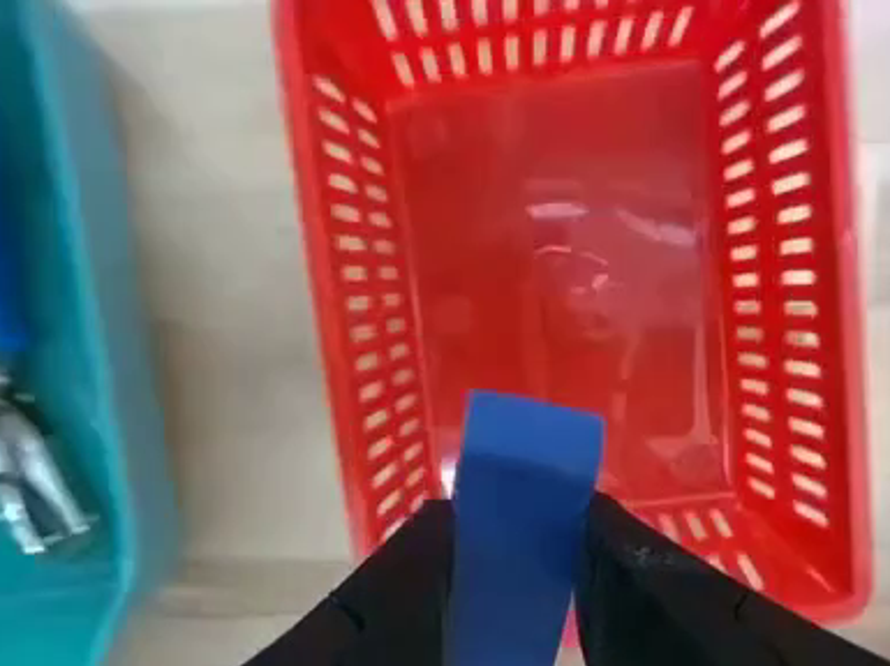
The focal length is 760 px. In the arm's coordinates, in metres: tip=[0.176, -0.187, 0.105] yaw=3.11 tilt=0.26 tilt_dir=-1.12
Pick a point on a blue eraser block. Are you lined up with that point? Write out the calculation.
Blue eraser block: at (535, 442)
Where the gripper would land: (529, 543)
Error right in the picture ≈ 0.000 m
Error up in the picture ≈ 0.016 m
Picture right, in the arm's axes = (cos(yaw), sin(yaw)) = (cos(3.11), sin(3.11)) = (-1.000, 0.032)
Picture up, in the arm's axes = (-sin(yaw), cos(yaw)) = (-0.032, -1.000)
Move = error right * picture right + error up * picture up = 0.000 * (-1.000, 0.032) + 0.016 * (-0.032, -1.000) = (-0.001, -0.016) m
New position = tip + move = (0.176, -0.187) + (-0.001, -0.016) = (0.175, -0.203) m
Distance to move = sqrt((-0.001)^2 + (-0.016)^2) = 0.016 m
Lined up (within 0.02 m)? 0.016 < 0.02, so yes
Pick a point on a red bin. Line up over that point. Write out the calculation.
Red bin: at (576, 153)
Where the gripper would land: (529, 543)
Error right in the picture ≈ 0.009 m
Error up in the picture ≈ 0.077 m
Picture right, in the arm's axes = (cos(yaw), sin(yaw)) = (cos(3.11), sin(3.11)) = (-1.000, 0.032)
Picture up, in the arm's axes = (-sin(yaw), cos(yaw)) = (-0.032, -1.000)
Move = error right * picture right + error up * picture up = 0.009 * (-1.000, 0.032) + 0.077 * (-0.032, -1.000) = (-0.011, -0.077) m
New position = tip + move = (0.176, -0.187) + (-0.011, -0.077) = (0.165, -0.264) m
Distance to move = sqrt((-0.011)^2 + (-0.077)^2) = 0.078 m
Lined up before moving (within 0.02 m)? 0.078 >= 0.02, so no
